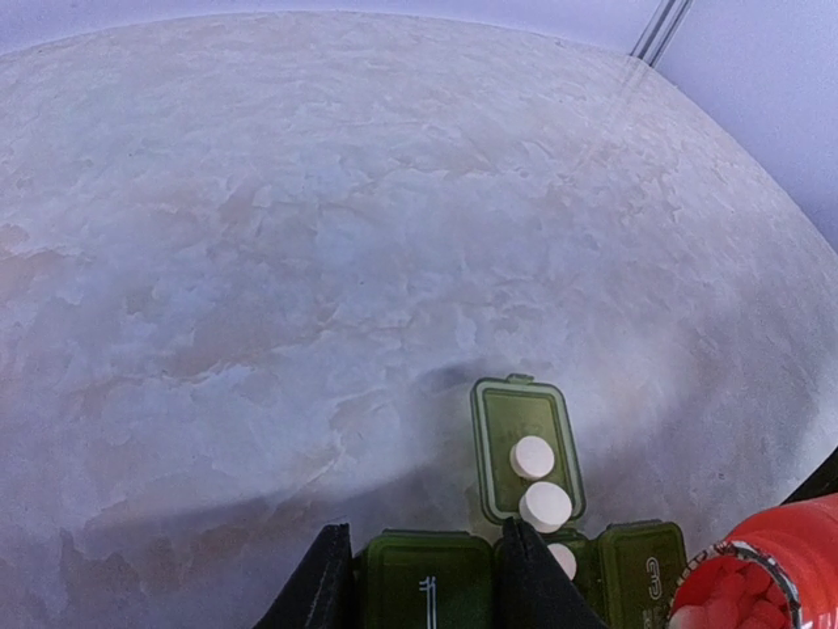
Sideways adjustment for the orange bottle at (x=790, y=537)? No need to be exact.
7 cm to the right.
